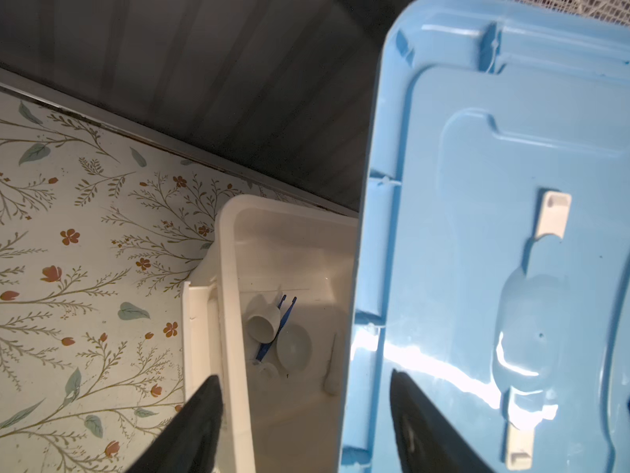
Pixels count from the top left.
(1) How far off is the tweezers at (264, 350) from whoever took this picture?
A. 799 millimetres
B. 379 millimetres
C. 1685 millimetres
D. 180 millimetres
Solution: B
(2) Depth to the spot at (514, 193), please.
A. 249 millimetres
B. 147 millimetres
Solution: B
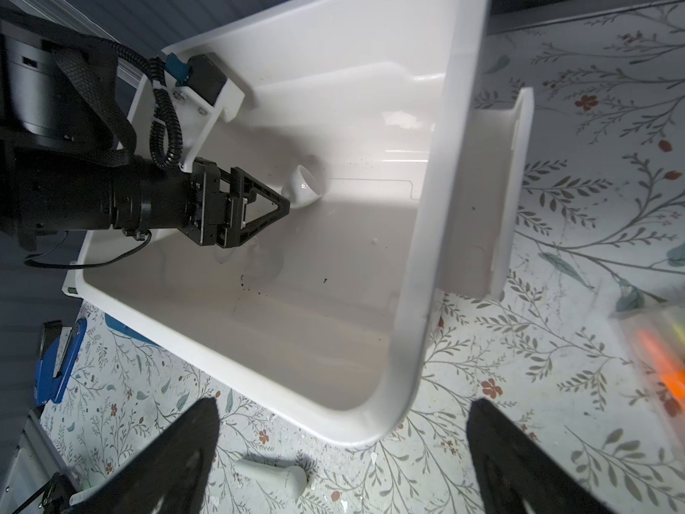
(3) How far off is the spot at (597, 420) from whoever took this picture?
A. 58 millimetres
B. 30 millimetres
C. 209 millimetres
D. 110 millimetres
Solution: C
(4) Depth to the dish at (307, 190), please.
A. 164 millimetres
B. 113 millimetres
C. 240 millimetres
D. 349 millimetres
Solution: D
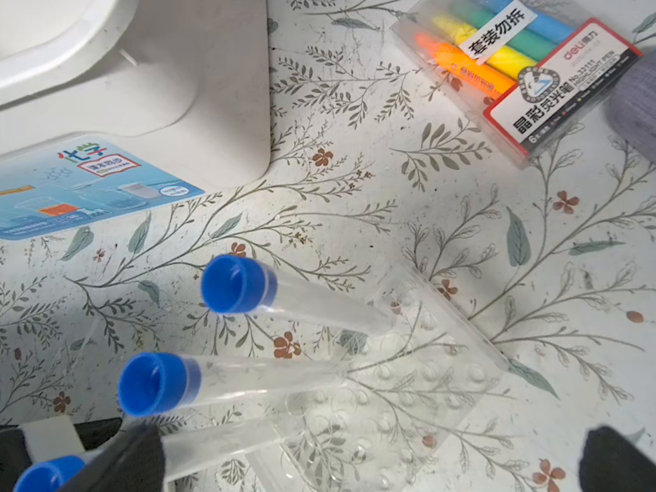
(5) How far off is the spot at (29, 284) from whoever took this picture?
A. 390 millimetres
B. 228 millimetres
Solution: A
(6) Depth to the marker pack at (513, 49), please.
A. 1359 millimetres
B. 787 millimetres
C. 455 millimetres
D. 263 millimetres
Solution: D
